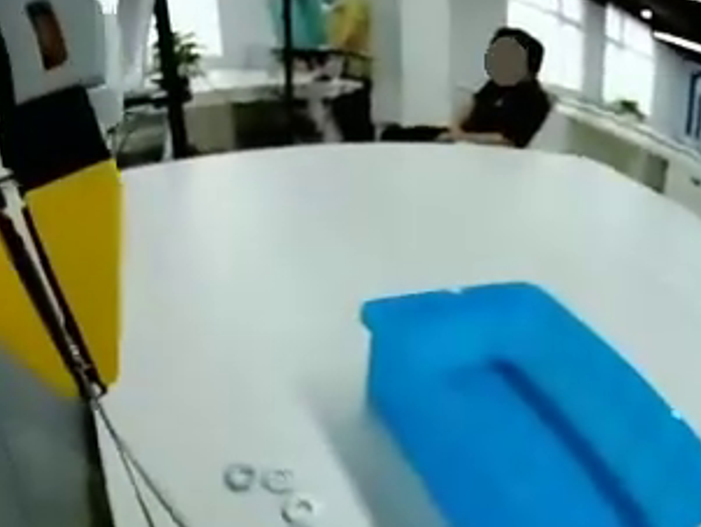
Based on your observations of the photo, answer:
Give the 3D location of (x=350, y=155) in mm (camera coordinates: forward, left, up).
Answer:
(779, -7, 174)

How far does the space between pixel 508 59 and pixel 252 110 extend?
4.473ft

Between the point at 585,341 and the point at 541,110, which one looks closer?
the point at 585,341

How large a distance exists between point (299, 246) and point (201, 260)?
86mm

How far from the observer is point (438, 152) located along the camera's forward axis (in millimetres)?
866

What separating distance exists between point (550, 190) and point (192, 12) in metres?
3.96

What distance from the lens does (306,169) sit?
676mm

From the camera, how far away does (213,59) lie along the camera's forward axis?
3990 millimetres

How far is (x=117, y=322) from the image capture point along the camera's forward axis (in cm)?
9.1

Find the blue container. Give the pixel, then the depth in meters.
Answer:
[541, 446], 0.233 meters

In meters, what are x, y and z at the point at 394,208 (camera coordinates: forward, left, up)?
(0.545, -0.050, 0.062)

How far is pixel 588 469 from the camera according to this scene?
0.22 metres

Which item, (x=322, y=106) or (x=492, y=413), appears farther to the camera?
(x=322, y=106)

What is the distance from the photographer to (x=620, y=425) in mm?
218

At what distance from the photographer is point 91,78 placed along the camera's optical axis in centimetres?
9.4

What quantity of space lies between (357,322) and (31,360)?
0.25m

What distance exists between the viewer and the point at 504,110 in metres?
1.96

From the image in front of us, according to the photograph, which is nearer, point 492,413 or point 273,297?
point 492,413

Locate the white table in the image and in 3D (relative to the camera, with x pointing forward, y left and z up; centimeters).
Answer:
(397, 280), at (38.6, -3.6, -1.3)
